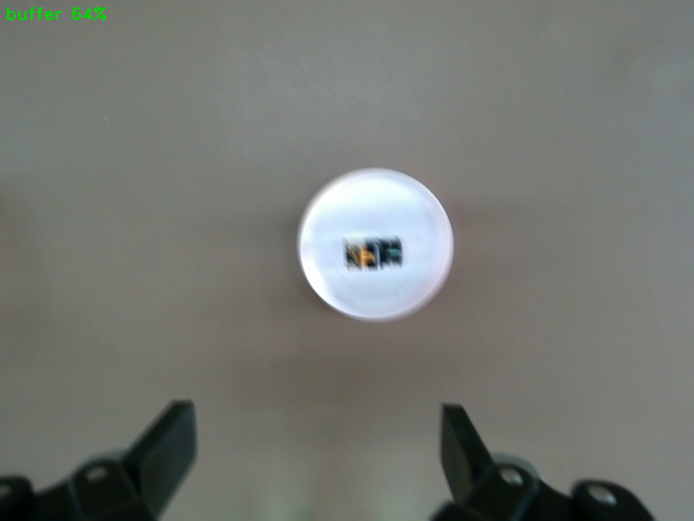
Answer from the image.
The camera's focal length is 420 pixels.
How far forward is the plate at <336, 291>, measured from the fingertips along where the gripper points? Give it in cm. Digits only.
37.5
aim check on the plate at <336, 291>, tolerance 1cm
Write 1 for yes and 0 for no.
0
